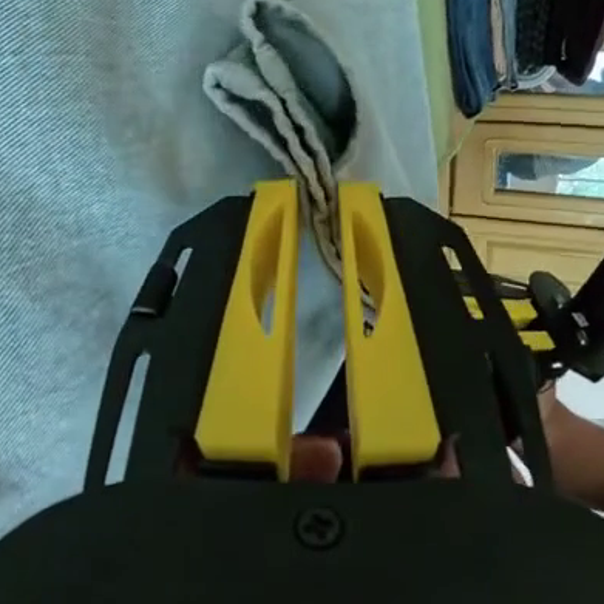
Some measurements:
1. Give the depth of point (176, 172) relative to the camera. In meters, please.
0.161 meters.
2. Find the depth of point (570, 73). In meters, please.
0.852 meters.
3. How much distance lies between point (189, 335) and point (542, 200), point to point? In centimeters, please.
174.6 centimeters.
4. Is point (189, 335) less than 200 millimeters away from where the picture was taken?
Yes.
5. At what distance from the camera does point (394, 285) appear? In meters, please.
0.091 meters.
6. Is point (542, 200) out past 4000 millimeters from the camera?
No.
